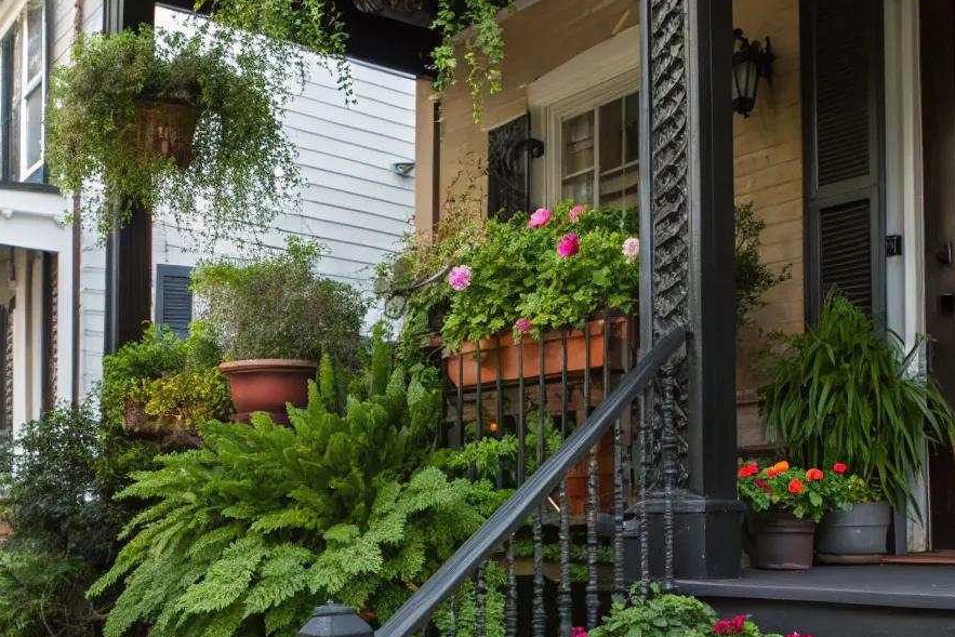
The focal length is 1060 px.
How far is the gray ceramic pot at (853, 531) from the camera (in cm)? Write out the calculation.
Edges: (818, 530), (890, 530)
Actual size ~ 23.9 cm
Size in the image = 890 - 818 = 72 px
Depth = focal length * actual size / size in the image = 1060 * 23.9 / 72 = 351.9 cm
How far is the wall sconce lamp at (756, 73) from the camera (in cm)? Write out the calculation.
Edges: (747, 36), (742, 117)
Actual size ~ 34.3 cm
Size in the image = sqrt((747 - 742)**2 + (117 - 36)**2) = 81 px
Depth = focal length * actual size / size in the image = 1060 * 34.3 / 81 = 448.9 cm
